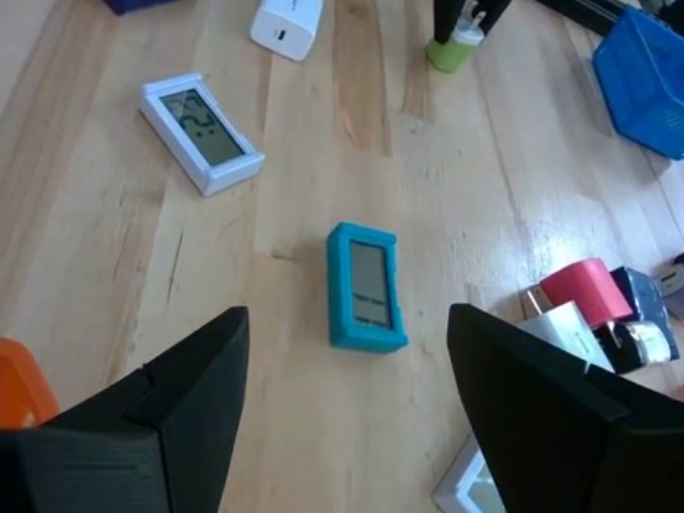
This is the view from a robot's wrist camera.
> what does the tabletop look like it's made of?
light-coloured wood
> I need to know which of the white clock located at column 200, row 130 and the spot at pixel column 645, row 113 is farther from the camera.
The spot at pixel column 645, row 113 is further.
> Find the real distance, not the image one, between the teal clock located at column 367, row 288 and the white clock located at column 200, row 130.
Roughly 117 millimeters in a straight line.
> Out of the spot at pixel column 447, row 179 and the teal clock located at column 367, row 288, which one is the farther away?
My answer is the spot at pixel column 447, row 179.
> Judging from the image, how far is the spot at pixel column 100, row 38 from the spot at pixel column 447, row 179?
About 231 millimeters apart.
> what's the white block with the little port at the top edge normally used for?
charging devices over USB
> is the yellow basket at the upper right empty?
The basket at the upper right is blue, not yellow.
